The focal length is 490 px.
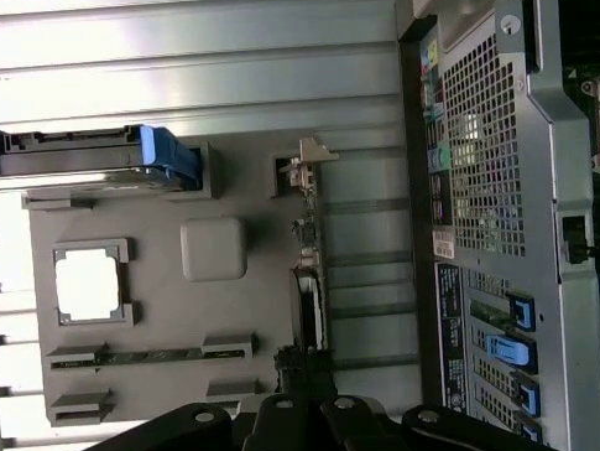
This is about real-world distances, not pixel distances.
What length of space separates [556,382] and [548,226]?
6.8 centimetres

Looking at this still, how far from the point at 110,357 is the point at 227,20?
26.1 cm

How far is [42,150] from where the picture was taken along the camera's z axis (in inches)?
8.09

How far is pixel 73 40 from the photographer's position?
356mm

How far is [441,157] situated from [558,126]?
0.127 metres

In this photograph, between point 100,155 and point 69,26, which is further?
point 69,26

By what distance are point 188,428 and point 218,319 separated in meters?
0.269

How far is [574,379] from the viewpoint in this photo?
0.683 feet

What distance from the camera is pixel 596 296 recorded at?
0.681 feet

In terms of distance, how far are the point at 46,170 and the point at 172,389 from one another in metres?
0.212

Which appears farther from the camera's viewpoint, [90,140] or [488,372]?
[488,372]

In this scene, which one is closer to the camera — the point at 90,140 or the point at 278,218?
the point at 90,140

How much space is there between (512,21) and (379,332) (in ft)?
0.766

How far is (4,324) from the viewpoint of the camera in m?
0.358

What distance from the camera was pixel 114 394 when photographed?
0.356m

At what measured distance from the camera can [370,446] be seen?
89mm

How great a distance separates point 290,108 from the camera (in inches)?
14.36

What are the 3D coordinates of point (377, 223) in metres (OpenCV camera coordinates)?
(0.058, -0.001, 0.370)

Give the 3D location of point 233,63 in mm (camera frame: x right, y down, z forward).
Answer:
(-50, -121, 362)

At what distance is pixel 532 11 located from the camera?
0.726 feet

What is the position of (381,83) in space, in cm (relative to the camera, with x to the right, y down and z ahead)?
(6.1, -10.6, 36.7)

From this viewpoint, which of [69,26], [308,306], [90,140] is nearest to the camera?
[90,140]

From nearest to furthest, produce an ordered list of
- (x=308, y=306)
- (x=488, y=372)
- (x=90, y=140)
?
1. (x=90, y=140)
2. (x=308, y=306)
3. (x=488, y=372)
